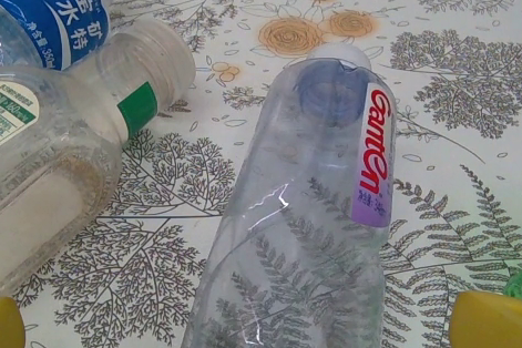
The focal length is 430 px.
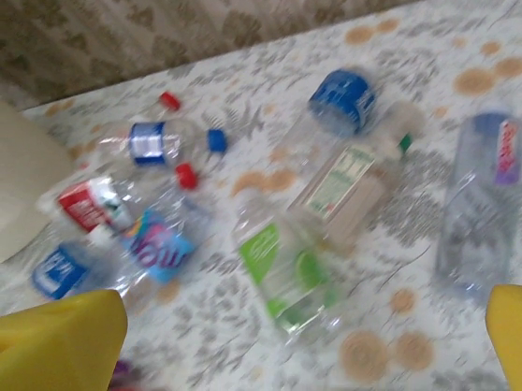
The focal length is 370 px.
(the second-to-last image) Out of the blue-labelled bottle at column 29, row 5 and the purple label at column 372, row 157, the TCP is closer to the purple label.
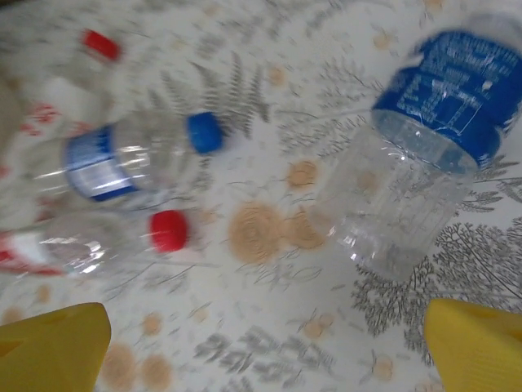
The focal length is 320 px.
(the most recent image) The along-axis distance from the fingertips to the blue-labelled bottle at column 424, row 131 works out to 8 cm.
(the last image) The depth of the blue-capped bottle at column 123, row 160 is 23 cm.
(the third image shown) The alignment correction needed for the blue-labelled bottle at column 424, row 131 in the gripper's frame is 8 cm to the right and 4 cm up.
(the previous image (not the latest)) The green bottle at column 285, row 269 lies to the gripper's left.
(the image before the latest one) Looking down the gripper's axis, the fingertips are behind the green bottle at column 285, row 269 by 16 cm.
